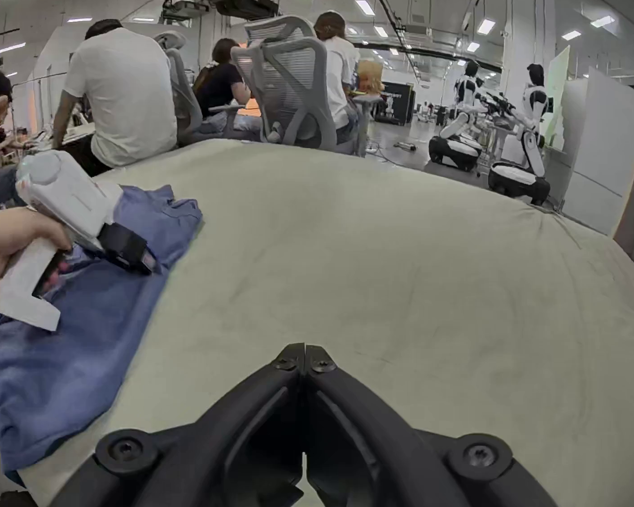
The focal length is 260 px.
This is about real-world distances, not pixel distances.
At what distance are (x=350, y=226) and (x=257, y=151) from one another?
2.137ft

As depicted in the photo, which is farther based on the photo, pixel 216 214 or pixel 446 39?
pixel 446 39

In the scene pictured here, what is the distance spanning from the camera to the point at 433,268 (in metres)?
0.382

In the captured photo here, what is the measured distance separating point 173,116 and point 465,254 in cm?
124.4

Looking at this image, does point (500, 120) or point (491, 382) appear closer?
point (491, 382)

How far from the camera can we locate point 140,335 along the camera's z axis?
0.741 ft

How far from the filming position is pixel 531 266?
400 millimetres

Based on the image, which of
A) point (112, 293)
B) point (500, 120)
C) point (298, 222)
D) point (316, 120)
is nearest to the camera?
point (112, 293)

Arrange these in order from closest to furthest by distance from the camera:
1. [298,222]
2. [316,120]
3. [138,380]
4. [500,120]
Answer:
[138,380] < [298,222] < [316,120] < [500,120]

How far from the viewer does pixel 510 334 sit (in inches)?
10.59

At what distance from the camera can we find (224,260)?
359mm

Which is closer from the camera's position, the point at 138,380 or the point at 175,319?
the point at 138,380

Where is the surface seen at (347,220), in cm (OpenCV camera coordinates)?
(5.9, -6.5, 49.5)

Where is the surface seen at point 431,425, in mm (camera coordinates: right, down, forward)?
(104, 157, 185)

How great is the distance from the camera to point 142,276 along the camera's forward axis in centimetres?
29.4

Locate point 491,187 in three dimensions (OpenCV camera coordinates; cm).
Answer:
(192.1, -69.0, 232.9)

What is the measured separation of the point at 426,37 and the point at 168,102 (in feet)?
25.946

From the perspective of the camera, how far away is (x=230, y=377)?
0.216 m

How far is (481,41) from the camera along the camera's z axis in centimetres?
437.8

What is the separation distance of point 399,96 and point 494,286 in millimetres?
7386

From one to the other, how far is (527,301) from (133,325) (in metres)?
0.549

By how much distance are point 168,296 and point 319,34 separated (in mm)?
1438

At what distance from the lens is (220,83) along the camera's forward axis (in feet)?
4.365
